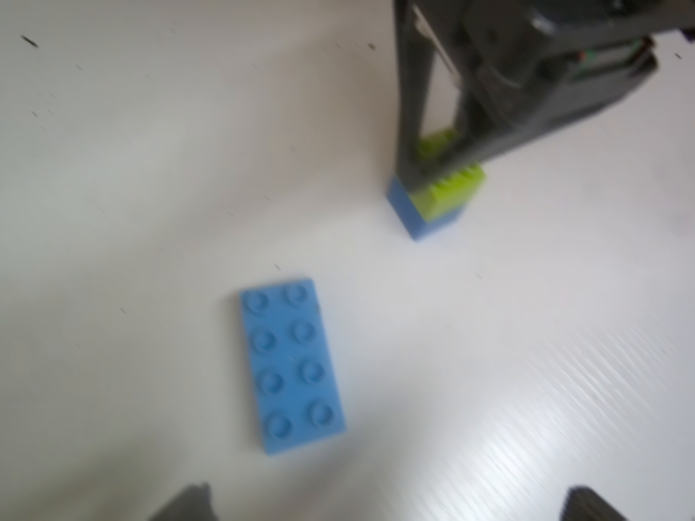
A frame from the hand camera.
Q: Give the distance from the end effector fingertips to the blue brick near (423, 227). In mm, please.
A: 129 mm.
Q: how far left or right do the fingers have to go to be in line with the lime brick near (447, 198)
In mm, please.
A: Right: 30 mm.
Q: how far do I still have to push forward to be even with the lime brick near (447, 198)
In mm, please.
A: 120 mm.
